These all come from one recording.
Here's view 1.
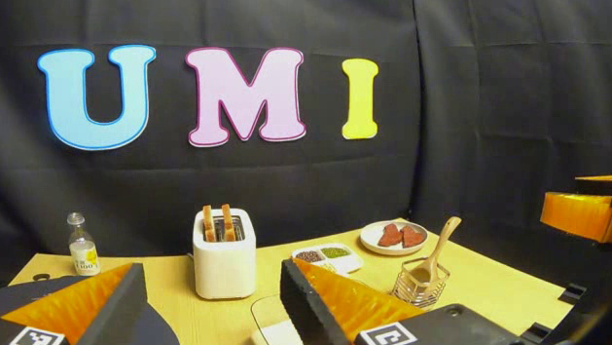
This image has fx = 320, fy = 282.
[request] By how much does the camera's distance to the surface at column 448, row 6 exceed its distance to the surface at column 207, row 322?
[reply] 44.3 centimetres
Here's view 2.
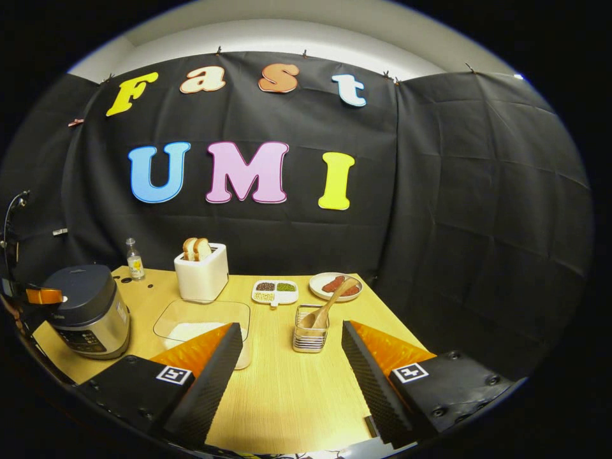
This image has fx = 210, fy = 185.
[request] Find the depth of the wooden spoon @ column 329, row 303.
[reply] 43.9 centimetres
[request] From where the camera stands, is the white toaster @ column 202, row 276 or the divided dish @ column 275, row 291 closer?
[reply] the white toaster
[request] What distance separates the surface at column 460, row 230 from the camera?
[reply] 78.4 centimetres
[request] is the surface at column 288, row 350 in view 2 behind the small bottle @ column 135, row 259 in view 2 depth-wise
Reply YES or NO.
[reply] NO
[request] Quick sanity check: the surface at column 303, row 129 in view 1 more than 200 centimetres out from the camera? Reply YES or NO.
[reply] NO
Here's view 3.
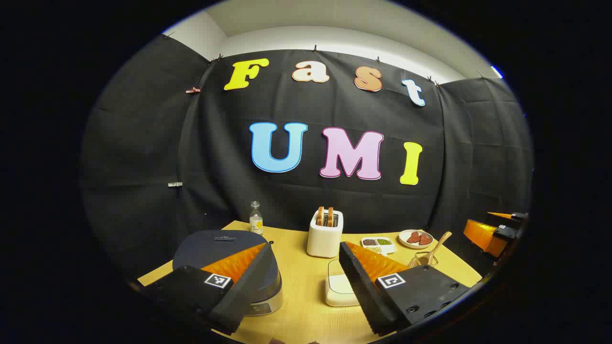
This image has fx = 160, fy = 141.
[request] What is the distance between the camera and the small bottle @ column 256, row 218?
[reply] 65.5 centimetres
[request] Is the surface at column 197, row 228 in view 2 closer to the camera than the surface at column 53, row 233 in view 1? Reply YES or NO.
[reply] NO
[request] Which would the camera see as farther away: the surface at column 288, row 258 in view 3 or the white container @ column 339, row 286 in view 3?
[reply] the surface at column 288, row 258 in view 3
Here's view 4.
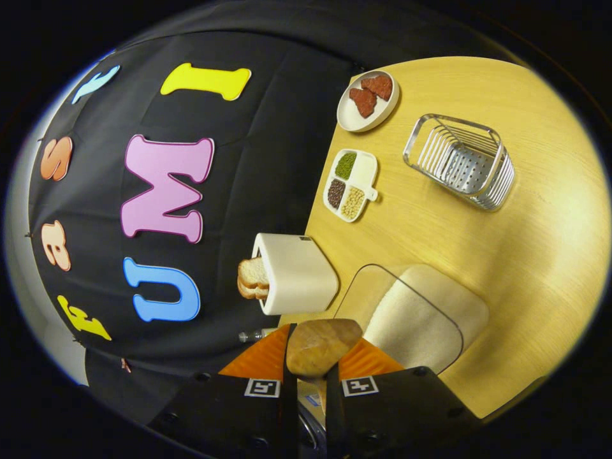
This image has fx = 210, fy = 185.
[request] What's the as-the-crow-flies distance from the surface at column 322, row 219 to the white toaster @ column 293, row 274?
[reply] 20.6 centimetres
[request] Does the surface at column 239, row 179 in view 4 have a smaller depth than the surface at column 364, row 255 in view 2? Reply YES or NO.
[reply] YES
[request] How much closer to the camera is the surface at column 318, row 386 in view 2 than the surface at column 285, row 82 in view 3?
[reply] 48.7 centimetres
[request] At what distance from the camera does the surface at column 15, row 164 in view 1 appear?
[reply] 54.0 centimetres
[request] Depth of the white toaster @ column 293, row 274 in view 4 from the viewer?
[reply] 39.2 centimetres
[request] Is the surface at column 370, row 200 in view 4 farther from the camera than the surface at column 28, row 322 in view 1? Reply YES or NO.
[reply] YES
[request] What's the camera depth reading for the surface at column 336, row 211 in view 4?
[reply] 46.5 centimetres
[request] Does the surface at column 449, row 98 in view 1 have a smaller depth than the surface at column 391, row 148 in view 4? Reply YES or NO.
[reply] NO
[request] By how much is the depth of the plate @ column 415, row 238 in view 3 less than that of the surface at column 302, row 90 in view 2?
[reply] 27.8 centimetres
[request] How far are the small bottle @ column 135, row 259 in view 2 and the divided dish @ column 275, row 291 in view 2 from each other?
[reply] 58.7 centimetres
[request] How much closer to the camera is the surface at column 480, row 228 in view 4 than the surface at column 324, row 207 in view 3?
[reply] 61.9 centimetres
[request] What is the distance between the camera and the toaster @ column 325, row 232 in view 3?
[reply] 49.7 centimetres
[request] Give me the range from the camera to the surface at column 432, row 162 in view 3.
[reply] 72.5 centimetres
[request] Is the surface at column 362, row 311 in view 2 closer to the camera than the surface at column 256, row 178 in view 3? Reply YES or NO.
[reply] YES
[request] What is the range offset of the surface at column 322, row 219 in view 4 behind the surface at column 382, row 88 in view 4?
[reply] 23.0 centimetres
